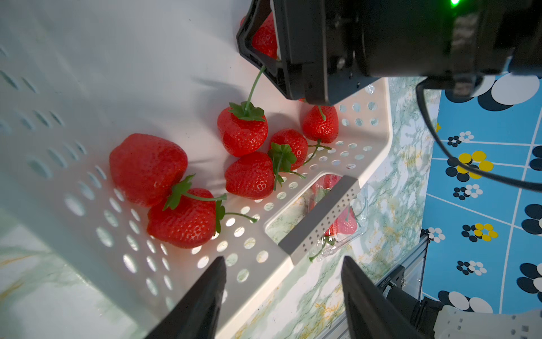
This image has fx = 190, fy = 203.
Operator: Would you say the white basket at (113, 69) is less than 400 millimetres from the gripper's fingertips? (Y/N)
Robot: Y
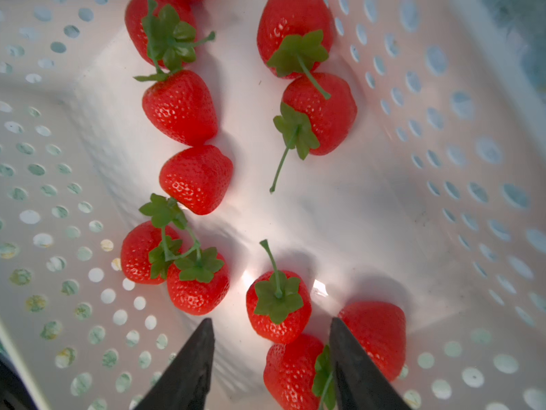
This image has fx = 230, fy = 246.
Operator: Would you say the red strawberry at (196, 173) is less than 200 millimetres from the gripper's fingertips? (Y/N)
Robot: Y
